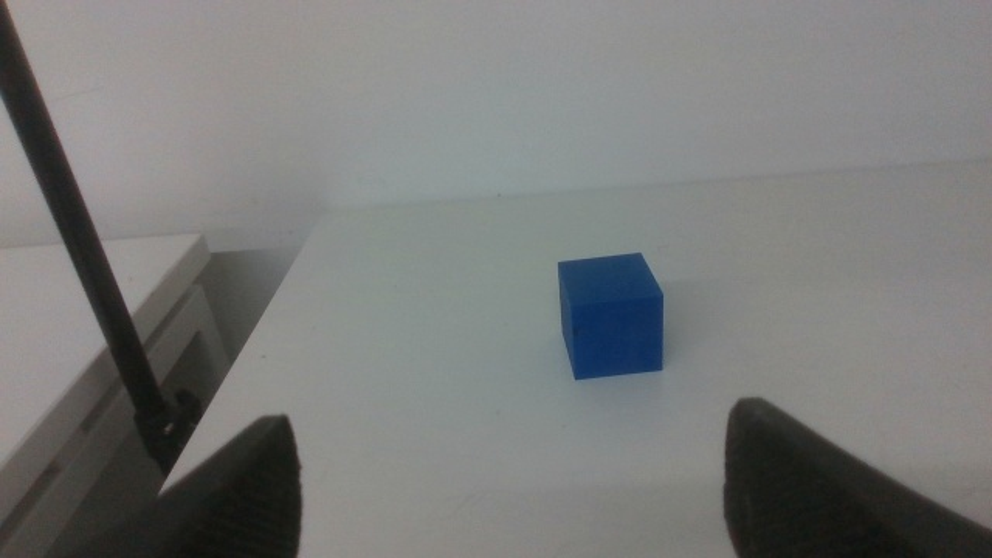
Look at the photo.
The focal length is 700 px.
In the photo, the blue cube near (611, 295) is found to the right of the gripper.
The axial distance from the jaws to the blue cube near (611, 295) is 24cm.
